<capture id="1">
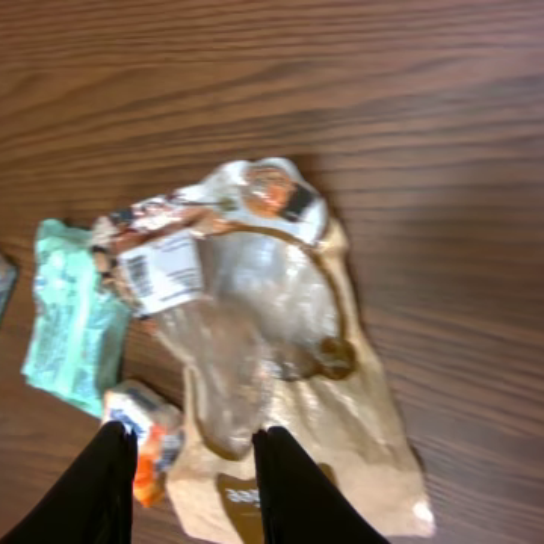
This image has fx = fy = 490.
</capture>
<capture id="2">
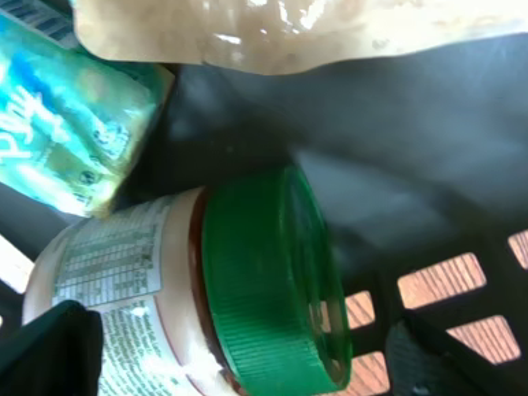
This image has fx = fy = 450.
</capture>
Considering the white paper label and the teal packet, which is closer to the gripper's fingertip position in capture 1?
white paper label
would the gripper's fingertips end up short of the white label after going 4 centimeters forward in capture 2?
no
